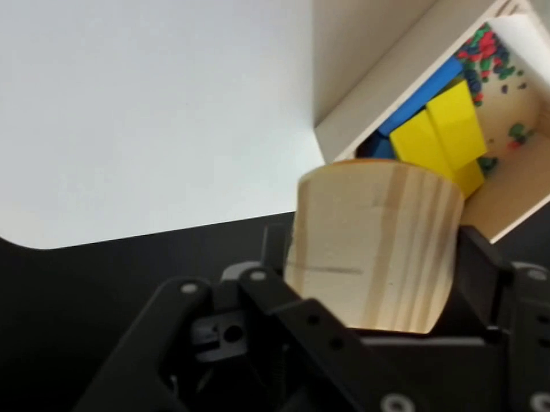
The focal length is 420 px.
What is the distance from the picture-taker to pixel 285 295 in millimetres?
111

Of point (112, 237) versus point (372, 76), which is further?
point (112, 237)

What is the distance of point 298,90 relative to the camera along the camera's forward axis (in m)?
0.285

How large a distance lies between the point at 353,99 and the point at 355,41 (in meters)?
0.037

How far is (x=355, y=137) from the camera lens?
0.241 metres

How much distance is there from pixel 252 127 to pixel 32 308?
605mm

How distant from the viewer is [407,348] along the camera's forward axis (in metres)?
0.095

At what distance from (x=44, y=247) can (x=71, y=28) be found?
6.63 inches

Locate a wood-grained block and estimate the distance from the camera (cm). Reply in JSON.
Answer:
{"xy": [372, 245], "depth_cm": 15.9}

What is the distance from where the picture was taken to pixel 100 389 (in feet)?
0.271

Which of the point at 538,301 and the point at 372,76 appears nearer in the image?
the point at 538,301

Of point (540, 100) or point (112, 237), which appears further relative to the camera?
point (112, 237)

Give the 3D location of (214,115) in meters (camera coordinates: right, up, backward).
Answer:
(-0.041, 0.062, -0.291)

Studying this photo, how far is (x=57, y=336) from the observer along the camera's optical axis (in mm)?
744

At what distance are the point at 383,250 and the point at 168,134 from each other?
0.190 m

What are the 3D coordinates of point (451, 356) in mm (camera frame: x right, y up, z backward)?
(39, -33, -92)

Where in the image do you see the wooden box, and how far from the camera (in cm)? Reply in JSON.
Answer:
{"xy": [507, 112], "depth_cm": 29.8}

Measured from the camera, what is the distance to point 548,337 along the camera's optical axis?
3.45 inches

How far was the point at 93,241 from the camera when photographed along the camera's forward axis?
33.6 cm
